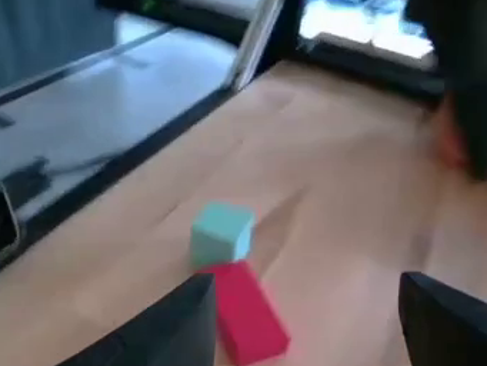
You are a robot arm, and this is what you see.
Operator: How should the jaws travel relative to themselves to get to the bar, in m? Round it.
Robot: 0.02 meters to the left, then 0.08 meters down, then 0.12 meters forward.
